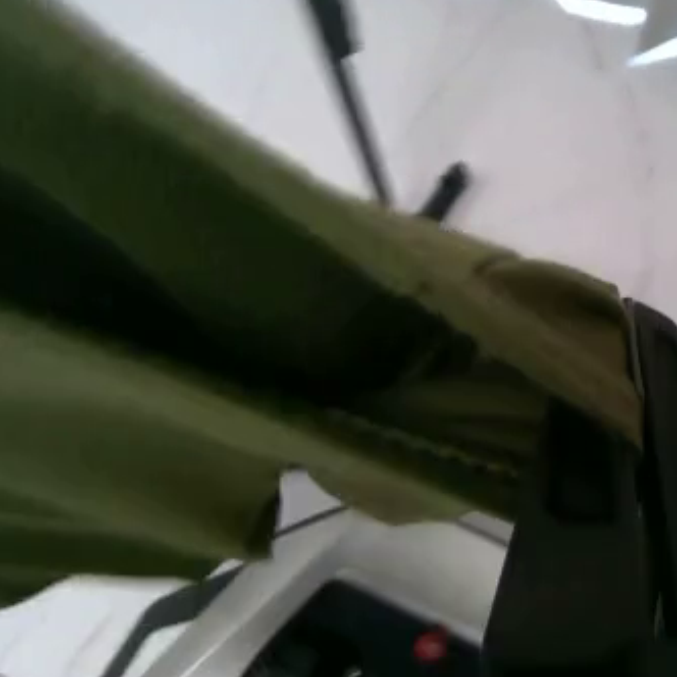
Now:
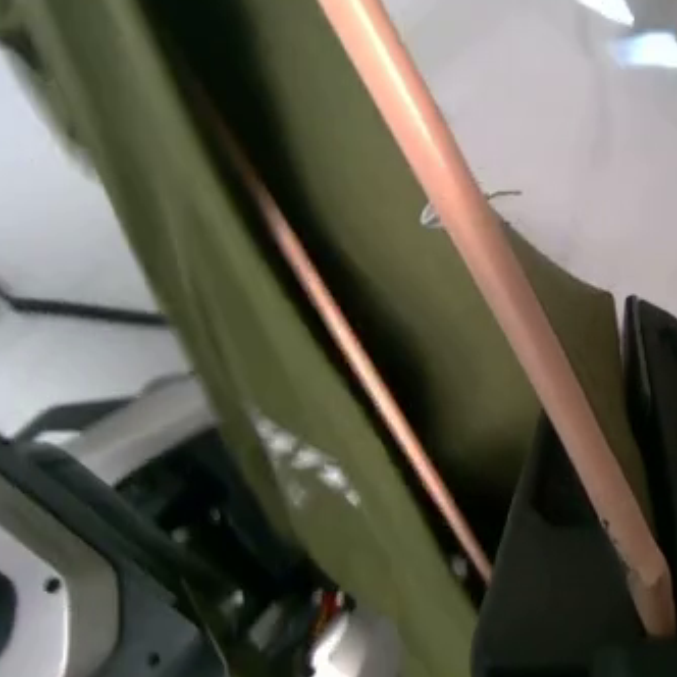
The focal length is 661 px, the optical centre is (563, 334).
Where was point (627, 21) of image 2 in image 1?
[638, 20]
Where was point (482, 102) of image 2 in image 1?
[513, 152]
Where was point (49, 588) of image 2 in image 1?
out of view
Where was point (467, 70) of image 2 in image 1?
[489, 123]
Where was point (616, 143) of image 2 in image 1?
[664, 154]
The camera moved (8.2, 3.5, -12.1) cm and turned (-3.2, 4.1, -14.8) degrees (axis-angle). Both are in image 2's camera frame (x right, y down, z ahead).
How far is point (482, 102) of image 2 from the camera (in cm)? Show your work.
Match in image 1: (513, 152)
Lens distortion: small
Corrected for the turn = (513, 152) rotated by (3.2, -4.1, 14.8) degrees = (519, 98)
Disparity in x = 519 - 482 = 37 px
Pixels from centre = 519 - 563 = -44 px
Depth = (focal length · move right - pixels from centre · move ahead) / disparity = (661 · 8.2 - (-44) · (-12.1)) / 37 = (5420.2 - 532.4) / 37 = 4887.8 / 37 = 132.1 cm
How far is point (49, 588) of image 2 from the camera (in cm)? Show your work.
Match in image 1: out of view, so can't triangulate
Depth by eye ≈ 32.1 cm
